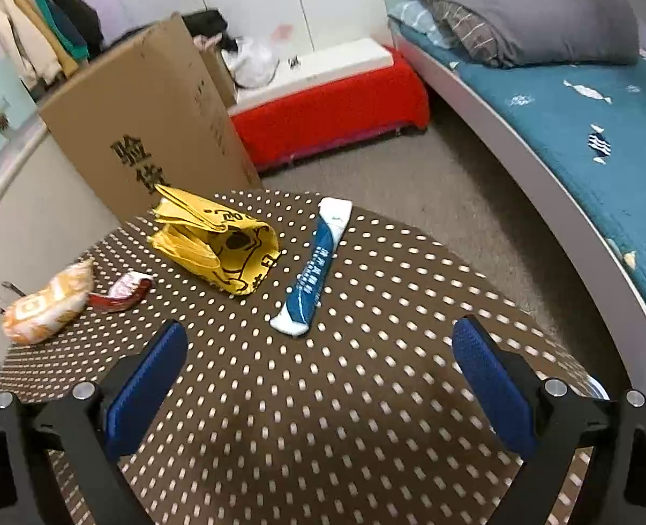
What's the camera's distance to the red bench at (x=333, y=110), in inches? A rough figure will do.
47 inches

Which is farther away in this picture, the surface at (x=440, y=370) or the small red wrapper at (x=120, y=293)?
the small red wrapper at (x=120, y=293)

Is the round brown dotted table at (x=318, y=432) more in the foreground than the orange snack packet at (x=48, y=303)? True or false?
true

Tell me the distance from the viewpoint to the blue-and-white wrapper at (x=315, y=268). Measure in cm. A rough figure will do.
21 centimeters

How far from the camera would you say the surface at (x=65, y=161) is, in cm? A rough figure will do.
76 centimeters

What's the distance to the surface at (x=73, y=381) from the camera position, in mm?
218 millimeters

